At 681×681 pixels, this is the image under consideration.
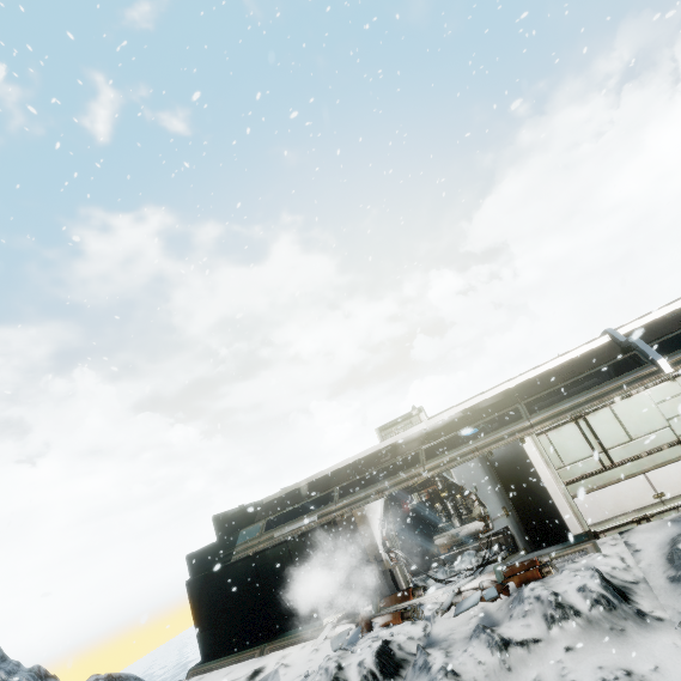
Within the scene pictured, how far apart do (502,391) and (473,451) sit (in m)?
3.29

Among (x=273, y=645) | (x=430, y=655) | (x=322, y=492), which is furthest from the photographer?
(x=322, y=492)

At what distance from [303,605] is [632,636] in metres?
9.93

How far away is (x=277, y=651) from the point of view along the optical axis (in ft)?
40.6

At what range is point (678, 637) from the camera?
20.2ft

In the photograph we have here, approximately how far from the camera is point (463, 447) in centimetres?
1210

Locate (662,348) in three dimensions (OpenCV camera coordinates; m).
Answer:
(12.97, 0.37, 14.95)

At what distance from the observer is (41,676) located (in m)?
14.1

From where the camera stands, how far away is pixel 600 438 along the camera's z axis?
9.94m

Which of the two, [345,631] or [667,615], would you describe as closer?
[667,615]

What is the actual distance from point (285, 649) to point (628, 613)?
10.0 meters

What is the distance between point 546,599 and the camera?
7360 mm

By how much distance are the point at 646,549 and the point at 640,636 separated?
2.69 meters

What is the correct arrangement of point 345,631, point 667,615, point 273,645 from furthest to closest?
1. point 273,645
2. point 345,631
3. point 667,615

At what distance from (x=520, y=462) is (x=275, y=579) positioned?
30.7 feet

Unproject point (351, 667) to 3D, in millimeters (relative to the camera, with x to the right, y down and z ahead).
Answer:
(248, 7173, 8476)

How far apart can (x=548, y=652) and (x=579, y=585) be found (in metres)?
1.41

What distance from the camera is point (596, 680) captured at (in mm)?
5770

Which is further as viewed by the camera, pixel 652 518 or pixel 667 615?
pixel 652 518

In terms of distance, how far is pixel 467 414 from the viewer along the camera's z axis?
46.0ft

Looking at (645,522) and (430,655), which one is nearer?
(430,655)

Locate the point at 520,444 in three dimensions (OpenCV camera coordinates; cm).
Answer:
(520, 303, 1093)

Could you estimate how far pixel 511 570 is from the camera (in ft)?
31.7
